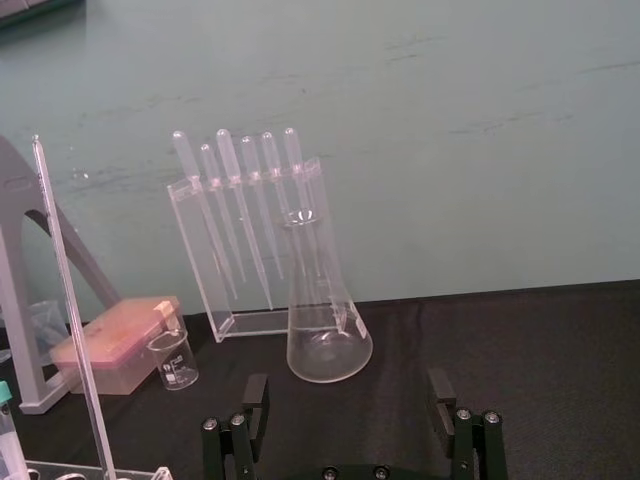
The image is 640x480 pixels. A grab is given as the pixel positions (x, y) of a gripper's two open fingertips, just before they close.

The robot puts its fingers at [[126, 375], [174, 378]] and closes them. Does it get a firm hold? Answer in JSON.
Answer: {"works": false, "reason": "slips"}

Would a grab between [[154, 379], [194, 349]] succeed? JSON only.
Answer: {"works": true}

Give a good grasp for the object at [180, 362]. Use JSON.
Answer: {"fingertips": [[147, 376], [205, 350]]}

